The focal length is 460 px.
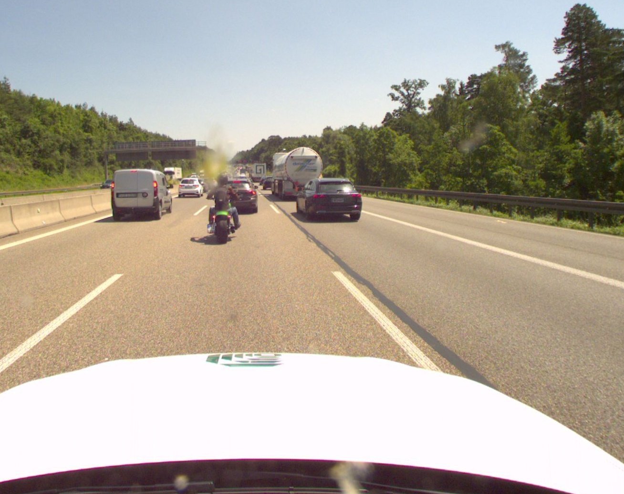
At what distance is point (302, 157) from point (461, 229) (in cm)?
1628

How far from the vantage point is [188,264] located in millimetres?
8128

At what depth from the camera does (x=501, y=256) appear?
929 cm

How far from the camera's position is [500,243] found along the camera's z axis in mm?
11010

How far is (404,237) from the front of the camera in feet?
39.6

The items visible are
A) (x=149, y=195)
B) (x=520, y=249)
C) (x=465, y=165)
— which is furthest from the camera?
(x=465, y=165)

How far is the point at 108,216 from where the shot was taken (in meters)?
17.8

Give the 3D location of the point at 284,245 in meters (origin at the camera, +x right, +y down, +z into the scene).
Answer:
(-0.65, -0.07, 10.55)

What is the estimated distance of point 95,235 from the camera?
1208 cm

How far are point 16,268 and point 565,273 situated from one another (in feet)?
29.5

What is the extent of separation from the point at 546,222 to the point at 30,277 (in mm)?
14898

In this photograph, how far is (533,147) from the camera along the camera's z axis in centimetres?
4486

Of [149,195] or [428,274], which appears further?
[149,195]

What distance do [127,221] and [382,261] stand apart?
35.2ft

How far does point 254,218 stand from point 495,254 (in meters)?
9.54

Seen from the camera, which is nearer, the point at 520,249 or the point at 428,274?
the point at 428,274

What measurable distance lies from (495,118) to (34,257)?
186ft

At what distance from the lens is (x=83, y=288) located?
6245 mm

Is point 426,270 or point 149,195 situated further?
point 149,195

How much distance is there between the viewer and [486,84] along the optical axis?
188 feet

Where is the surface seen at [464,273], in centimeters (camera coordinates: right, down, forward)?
(229, 35, 772)

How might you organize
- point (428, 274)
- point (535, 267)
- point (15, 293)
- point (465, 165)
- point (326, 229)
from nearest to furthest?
point (15, 293), point (428, 274), point (535, 267), point (326, 229), point (465, 165)

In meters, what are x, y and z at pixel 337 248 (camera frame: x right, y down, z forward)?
(0.49, -0.02, 10.18)
